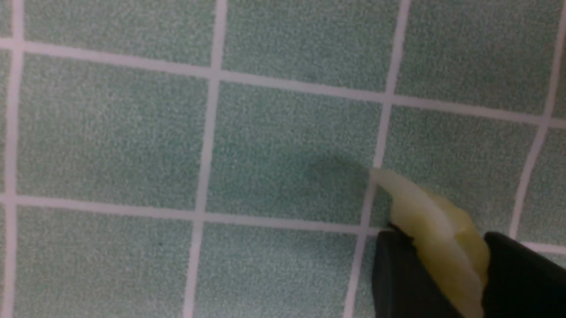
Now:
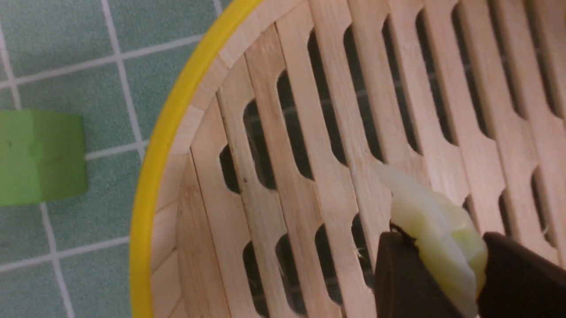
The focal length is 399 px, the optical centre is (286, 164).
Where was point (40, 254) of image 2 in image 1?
out of view
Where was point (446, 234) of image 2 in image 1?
moved
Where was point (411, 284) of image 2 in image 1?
on the gripper
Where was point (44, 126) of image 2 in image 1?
out of view
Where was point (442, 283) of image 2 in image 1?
on the gripper
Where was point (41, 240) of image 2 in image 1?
out of view
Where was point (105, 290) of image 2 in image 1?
out of view
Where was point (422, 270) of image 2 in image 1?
on the gripper
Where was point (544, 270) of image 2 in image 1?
on the gripper
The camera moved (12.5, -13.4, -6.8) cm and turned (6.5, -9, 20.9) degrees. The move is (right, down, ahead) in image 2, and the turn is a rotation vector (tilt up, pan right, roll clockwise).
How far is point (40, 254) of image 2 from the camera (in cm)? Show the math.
In image 1: out of view, so can't triangulate
Depth by eye ≈ 17.2 cm
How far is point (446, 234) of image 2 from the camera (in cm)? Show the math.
In image 1: it moved, so can't triangulate
Depth by eye ≈ 10.0 cm
